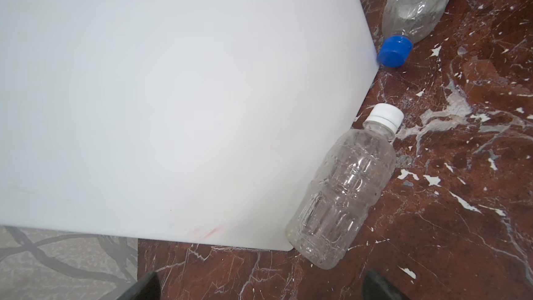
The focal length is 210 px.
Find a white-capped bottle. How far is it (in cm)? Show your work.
Position in the image: (341, 199)
Opposite edges: (304, 256), (394, 107)
Span in the image = √((394 - 304)² + (256 - 107)²) = 174 px
True span ≈ 16.0 cm
Distance = focal length × true span / span in the image = 210 × 16.0 / 174 = 19.3 cm
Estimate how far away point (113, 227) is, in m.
0.126
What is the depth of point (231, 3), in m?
0.130
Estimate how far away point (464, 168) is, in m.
0.183
